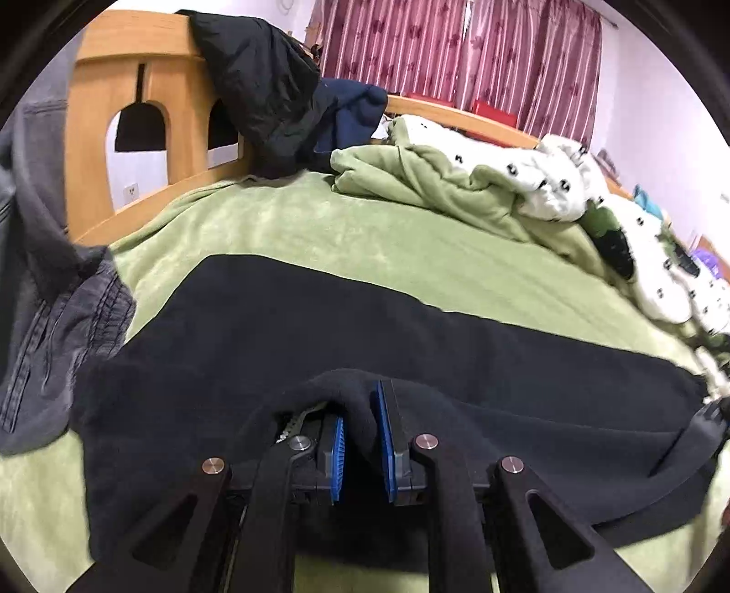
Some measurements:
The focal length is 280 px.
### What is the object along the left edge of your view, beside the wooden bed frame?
A grey denim garment

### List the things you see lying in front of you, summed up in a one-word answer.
Fabrics

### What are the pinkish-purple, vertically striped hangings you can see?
Curtains

### is the camera less than 670 mm away from the green blanket at (319, 227)
Yes

